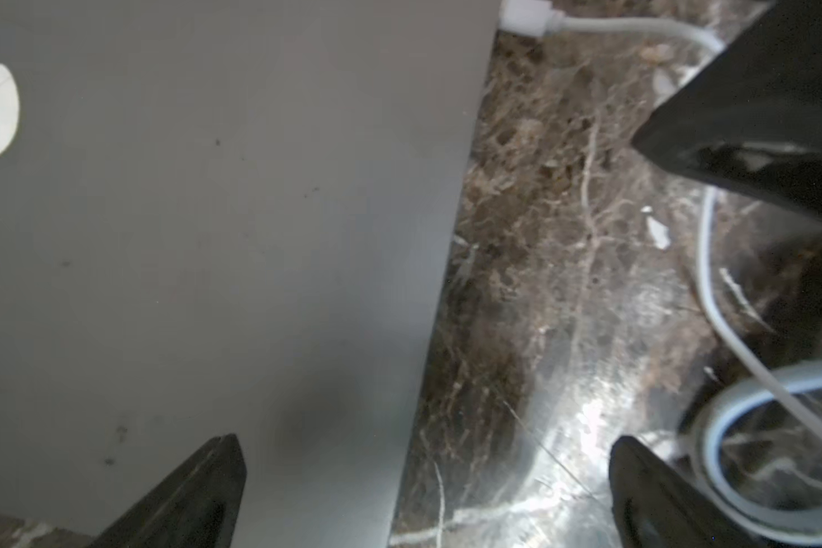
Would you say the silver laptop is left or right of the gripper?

left

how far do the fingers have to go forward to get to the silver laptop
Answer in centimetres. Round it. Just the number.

6

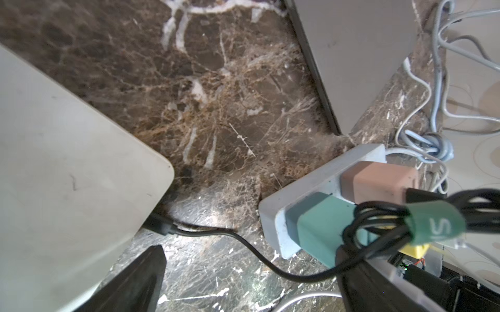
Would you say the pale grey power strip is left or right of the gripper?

right

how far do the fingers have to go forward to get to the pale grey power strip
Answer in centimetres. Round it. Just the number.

7

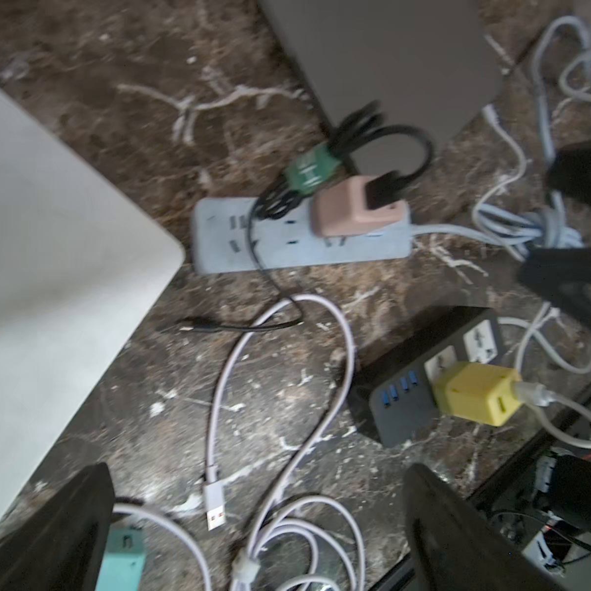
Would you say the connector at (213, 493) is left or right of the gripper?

left

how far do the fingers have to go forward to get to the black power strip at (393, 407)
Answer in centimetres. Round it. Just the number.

13

